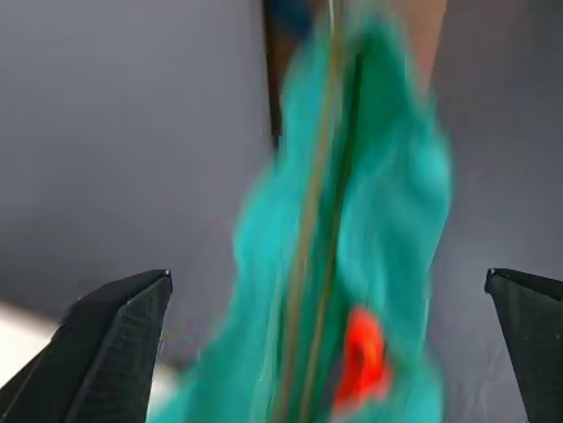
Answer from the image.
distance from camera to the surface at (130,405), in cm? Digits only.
8.1

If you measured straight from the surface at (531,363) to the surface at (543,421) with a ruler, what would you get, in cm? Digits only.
1.0

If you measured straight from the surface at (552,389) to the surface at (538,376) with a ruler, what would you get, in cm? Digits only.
0.4

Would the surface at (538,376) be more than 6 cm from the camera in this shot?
Yes.

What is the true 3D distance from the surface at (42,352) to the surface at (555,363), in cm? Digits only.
8.1

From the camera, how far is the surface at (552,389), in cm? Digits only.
8.2

